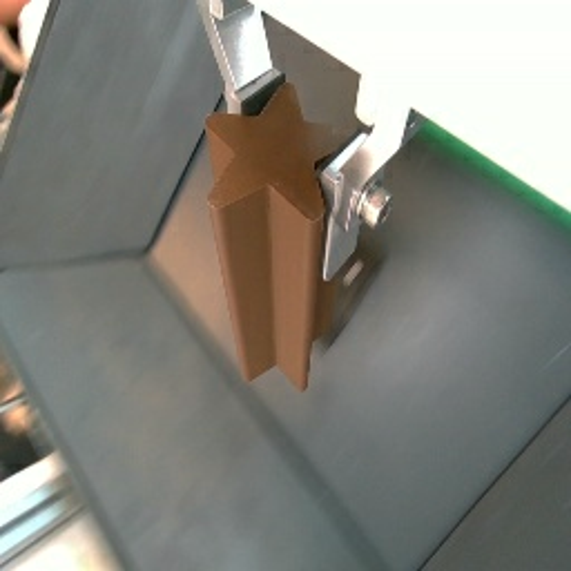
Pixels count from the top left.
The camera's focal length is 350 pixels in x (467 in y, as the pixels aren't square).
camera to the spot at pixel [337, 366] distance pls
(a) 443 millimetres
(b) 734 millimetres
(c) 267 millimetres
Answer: (a)
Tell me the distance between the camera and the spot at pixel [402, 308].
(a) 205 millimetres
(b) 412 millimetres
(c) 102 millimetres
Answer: (b)
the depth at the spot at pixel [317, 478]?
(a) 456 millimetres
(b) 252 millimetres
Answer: (a)
